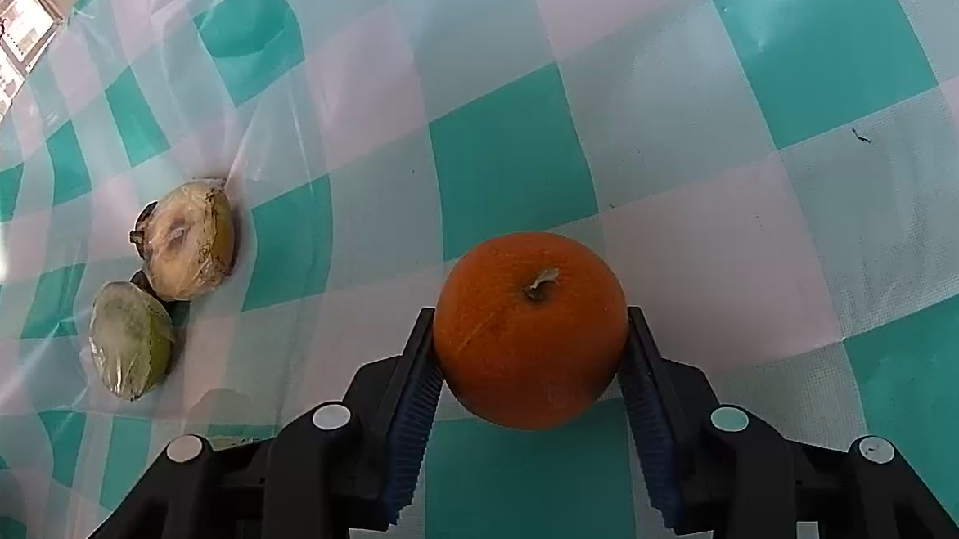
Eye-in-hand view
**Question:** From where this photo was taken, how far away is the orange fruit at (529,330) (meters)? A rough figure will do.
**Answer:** approx. 0.09 meters

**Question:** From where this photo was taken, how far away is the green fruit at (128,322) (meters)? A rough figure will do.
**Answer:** approx. 0.18 meters

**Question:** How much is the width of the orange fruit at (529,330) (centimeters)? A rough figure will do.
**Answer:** approx. 4 centimeters

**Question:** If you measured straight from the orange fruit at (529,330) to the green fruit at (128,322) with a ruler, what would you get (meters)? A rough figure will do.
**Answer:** approx. 0.22 meters

